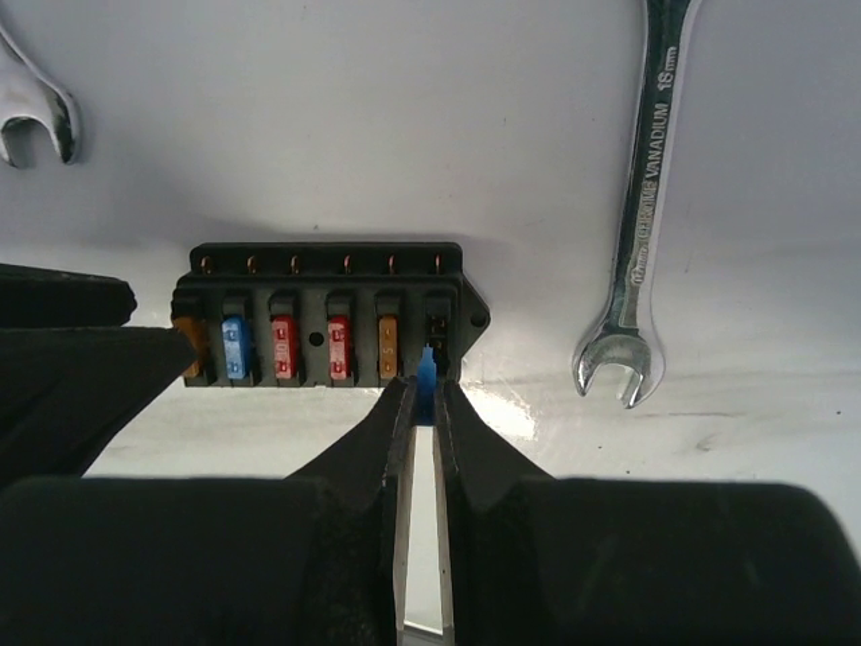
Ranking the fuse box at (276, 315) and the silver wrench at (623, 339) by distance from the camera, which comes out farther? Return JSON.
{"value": "silver wrench"}
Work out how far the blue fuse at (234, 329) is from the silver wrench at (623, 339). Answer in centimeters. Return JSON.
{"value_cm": 13.5}
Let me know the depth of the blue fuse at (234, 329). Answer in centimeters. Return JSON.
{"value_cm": 16.0}
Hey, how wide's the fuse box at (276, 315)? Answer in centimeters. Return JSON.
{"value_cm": 4.7}
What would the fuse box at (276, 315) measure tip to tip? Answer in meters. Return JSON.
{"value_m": 0.102}
